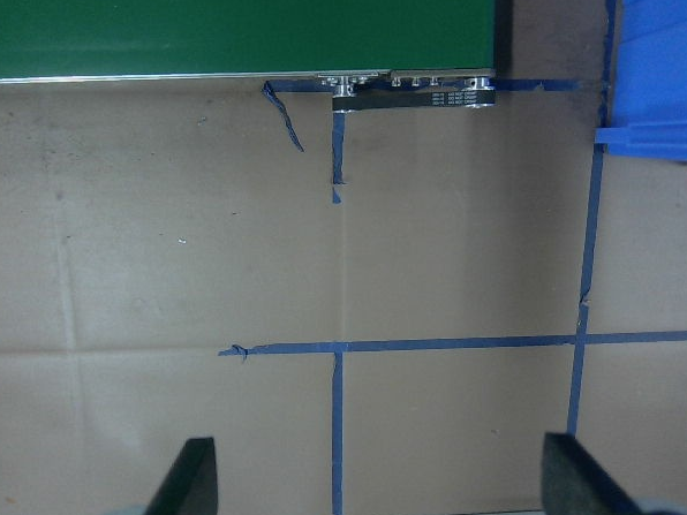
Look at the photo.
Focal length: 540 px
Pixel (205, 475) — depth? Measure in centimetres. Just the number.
13.5
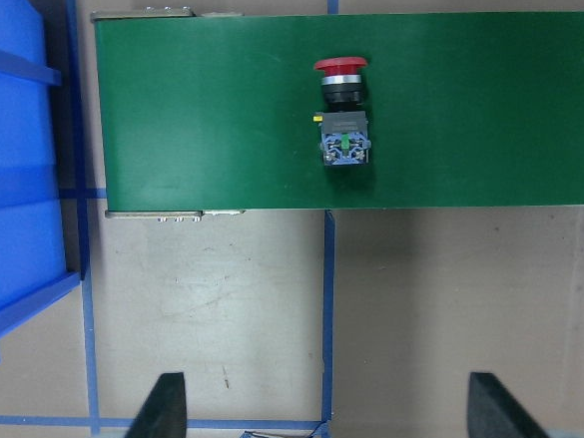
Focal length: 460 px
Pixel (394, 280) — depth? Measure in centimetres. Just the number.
45.6
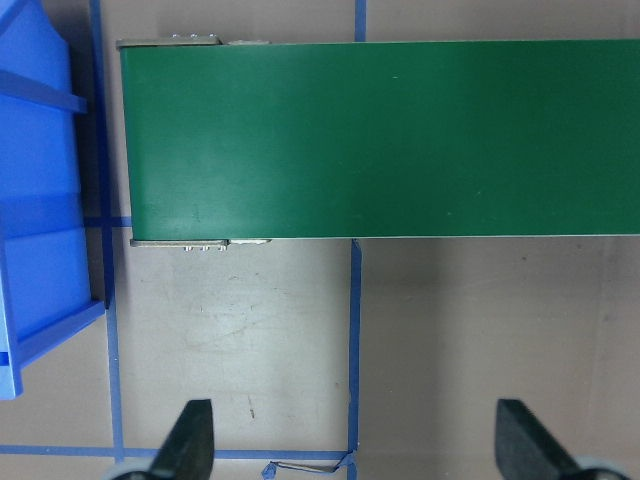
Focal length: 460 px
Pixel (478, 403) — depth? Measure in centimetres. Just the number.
46.8
